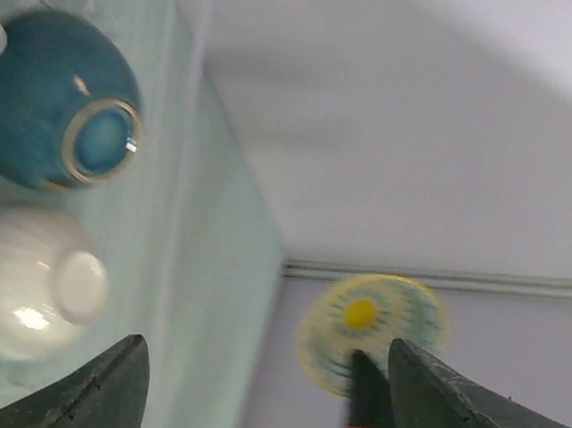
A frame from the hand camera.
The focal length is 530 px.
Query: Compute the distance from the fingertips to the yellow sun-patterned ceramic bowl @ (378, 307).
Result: 31.4 cm
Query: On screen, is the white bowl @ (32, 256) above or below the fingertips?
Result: above
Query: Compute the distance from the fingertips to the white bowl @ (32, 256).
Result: 25.9 cm
